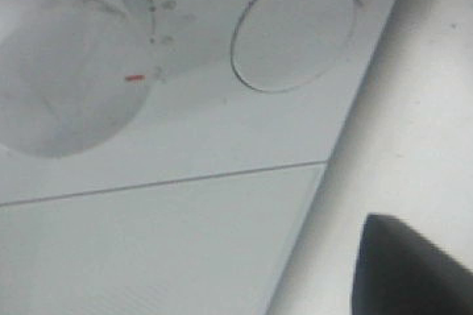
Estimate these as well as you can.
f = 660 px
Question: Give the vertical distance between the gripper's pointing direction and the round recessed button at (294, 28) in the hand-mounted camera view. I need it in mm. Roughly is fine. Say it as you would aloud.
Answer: Up: twenty-nine millimetres.

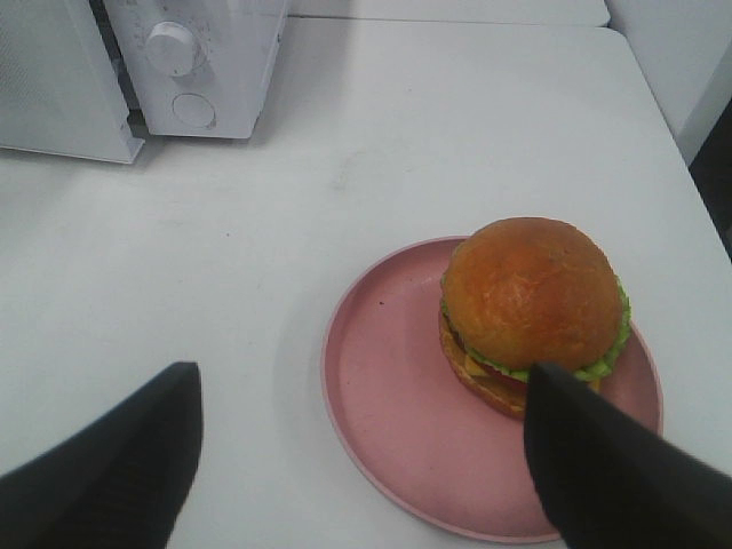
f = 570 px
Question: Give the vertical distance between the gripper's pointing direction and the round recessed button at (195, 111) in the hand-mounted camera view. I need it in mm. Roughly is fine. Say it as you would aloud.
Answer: Up: ten millimetres.

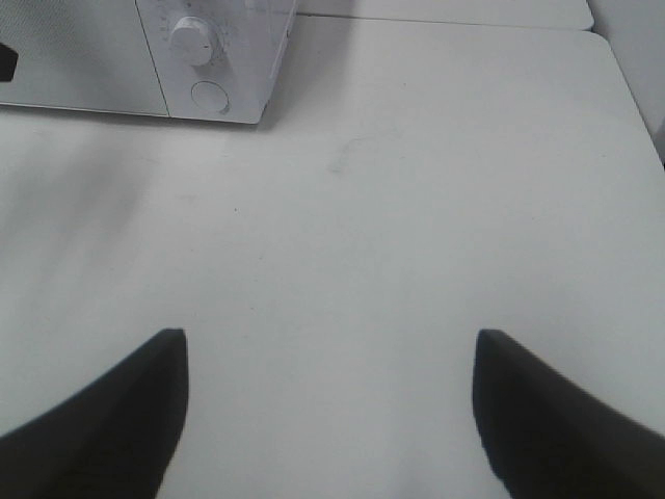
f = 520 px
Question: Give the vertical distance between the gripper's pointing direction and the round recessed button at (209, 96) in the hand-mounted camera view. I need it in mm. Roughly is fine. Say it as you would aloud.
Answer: Up: fourteen millimetres.

